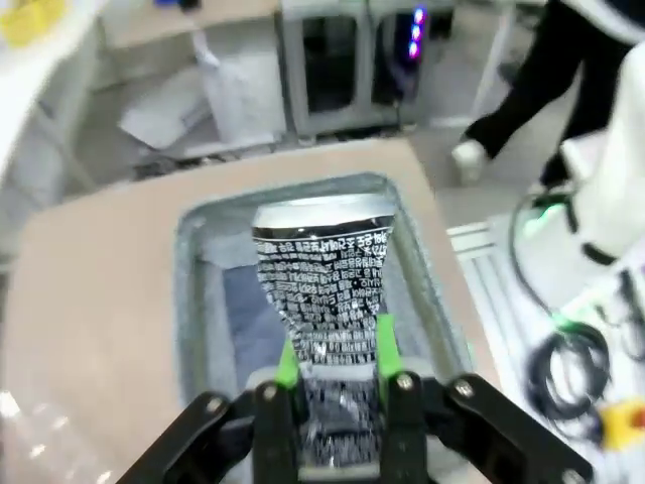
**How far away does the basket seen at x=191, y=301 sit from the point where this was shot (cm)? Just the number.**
31.6

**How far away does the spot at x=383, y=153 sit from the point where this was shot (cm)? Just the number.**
47.6

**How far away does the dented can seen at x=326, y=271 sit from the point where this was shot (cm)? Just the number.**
10.3

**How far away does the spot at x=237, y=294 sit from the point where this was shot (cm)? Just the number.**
37.0

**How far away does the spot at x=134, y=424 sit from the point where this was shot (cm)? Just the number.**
30.8

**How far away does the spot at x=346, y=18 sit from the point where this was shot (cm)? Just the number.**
120.3

